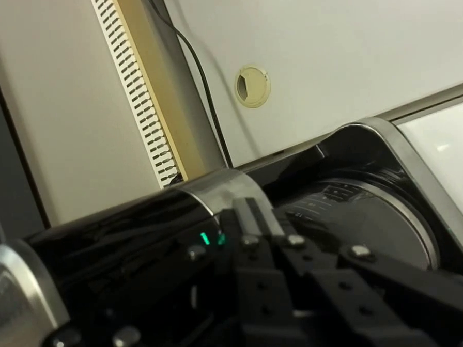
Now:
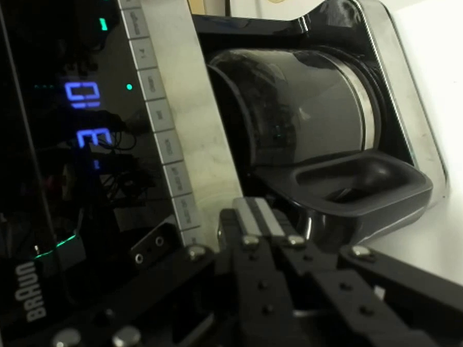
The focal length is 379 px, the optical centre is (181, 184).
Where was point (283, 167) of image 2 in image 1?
hidden
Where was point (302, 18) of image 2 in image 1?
[316, 146]
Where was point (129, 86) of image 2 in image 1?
hidden
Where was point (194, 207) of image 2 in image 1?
out of view
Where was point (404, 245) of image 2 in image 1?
out of view
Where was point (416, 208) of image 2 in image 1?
out of view
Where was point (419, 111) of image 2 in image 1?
[460, 217]
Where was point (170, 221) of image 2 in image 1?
out of view
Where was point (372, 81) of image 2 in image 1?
[413, 201]
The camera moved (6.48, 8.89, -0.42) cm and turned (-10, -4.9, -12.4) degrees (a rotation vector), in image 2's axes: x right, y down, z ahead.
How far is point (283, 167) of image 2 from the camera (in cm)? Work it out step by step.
In image 1: hidden, so can't triangulate
Estimated depth ≈ 25.0 cm
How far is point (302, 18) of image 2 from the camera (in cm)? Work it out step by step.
In image 1: (316, 146)
Lens distortion: small
Without the rotation = (316, 146) rotated by (10, 4.9, 12.4) degrees = (371, 111)
Parallax in y = 111 − 18 = 93 px
Pixels from centre = 111 − 184 = -73 px
Depth = (focal length × move down − pixels from centre × move ahead) ÷ parallax = (379 × 8.89 − (-73) × (-0.42)) ÷ 93 = (3369.31 − 30.66) ÷ 93 = 3338.65 ÷ 93 = 35.9 cm
